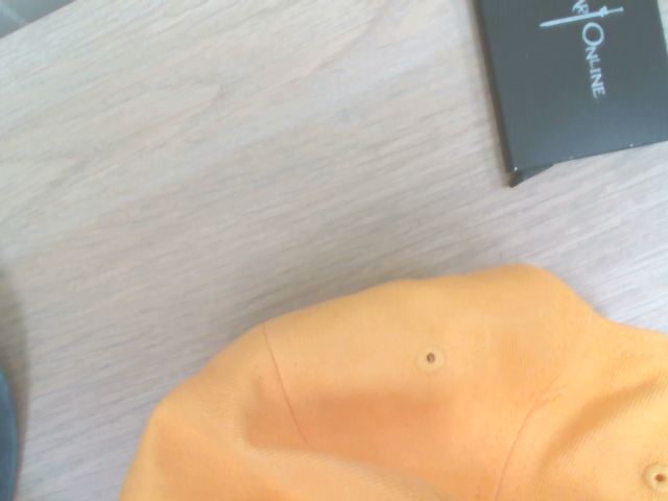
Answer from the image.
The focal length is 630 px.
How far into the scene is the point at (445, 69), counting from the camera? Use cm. 22.5 centimetres
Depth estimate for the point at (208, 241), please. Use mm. 227 millimetres
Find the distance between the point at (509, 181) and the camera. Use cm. 22.6 centimetres
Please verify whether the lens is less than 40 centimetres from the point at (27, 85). yes
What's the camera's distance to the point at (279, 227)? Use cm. 22.7 centimetres
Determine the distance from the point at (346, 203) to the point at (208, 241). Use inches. 2.0 inches
